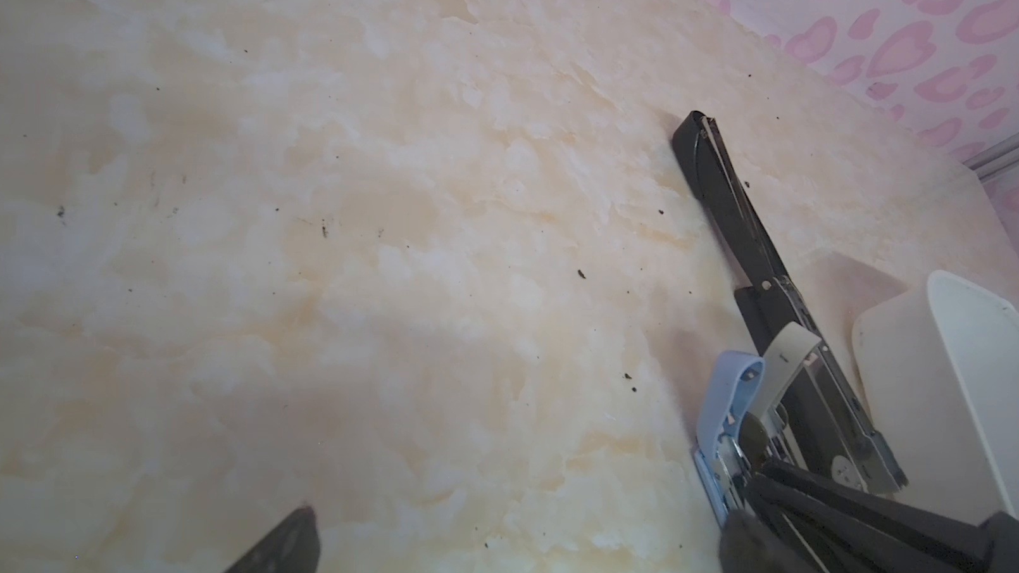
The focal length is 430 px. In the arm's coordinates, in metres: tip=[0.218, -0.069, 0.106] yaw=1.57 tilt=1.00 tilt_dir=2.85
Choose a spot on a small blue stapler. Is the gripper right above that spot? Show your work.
Small blue stapler: pixel (728, 397)
Spot straight below the gripper: (411, 529)
Error right in the picture ≈ 0.146 m
Error up in the picture ≈ 0.054 m
Picture right, in the arm's axes = (cos(yaw), sin(yaw)) = (cos(1.57), sin(1.57)) = (0.001, 1.000)
Picture up, in the arm's axes = (-sin(yaw), cos(yaw)) = (-1.000, 0.001)
Move = error right · picture right + error up · picture up = 0.146 · (0.001, 1.000) + 0.054 · (-1.000, 0.001) = (-0.054, 0.146) m
Target = tip + move = (0.218, -0.069) + (-0.054, 0.146) = (0.164, 0.077) m
Distance to move = √((-0.054)² + 0.146²) = 0.156 m
Lined up (within 0.02 m)? 0.156 ≥ 0.02, so no
